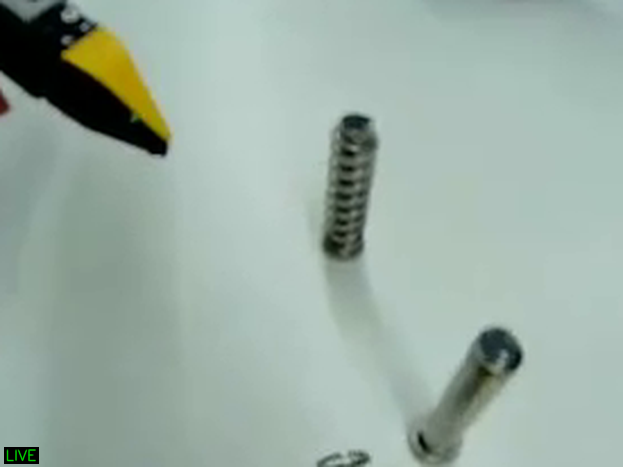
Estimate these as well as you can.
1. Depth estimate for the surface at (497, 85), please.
29.7 centimetres.
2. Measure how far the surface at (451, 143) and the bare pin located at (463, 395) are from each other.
17.0 centimetres.
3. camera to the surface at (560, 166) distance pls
23.5 centimetres.
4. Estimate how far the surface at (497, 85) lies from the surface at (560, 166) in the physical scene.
9.0 centimetres.
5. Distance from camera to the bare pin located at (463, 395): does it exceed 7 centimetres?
Yes.
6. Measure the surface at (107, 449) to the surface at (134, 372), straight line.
2.8 centimetres.
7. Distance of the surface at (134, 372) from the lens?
14.6 centimetres.
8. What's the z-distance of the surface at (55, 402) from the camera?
13.6 centimetres.
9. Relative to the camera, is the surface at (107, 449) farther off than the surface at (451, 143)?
No.
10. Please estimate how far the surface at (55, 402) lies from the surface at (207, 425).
5.4 centimetres.
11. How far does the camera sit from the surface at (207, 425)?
13.5 centimetres.
